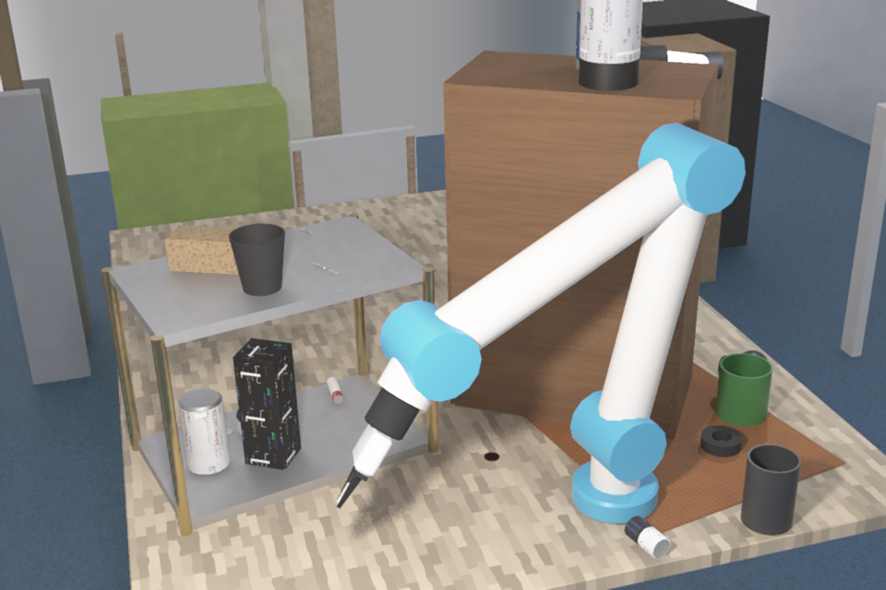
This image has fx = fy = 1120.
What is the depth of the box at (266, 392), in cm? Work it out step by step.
Actual size: about 20.4 cm
Edges: (261, 339), (273, 468)
Apparent size = sqrt((273 - 261)^2 + (468 - 339)^2) = 130 px
Depth = focal length * actual size / apparent size = 1120 * 20.4 / 130 = 175.8 cm
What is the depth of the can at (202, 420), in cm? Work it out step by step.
Actual size: about 13.3 cm
Edges: (198, 389), (210, 474)
Apparent size = sqrt((210 - 198)^2 + (474 - 389)^2) = 86 px
Depth = focal length * actual size / apparent size = 1120 * 13.3 / 86 = 173.2 cm
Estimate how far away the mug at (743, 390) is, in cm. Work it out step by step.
Actual size: about 12.6 cm
Edges: (741, 426), (746, 353)
Apparent size = sqrt((746 - 741)^2 + (426 - 353)^2) = 73 px
Depth = focal length * actual size / apparent size = 1120 * 12.6 / 73 = 193.3 cm
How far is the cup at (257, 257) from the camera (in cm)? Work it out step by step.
Actual size: about 10.7 cm
Edges: (257, 224), (257, 295)
Apparent size = 295 - 224 = 71 px
Depth = focal length * actual size / apparent size = 1120 * 10.7 / 71 = 168.8 cm
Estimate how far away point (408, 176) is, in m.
3.736
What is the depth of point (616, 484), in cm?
162.2
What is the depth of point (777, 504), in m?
1.574
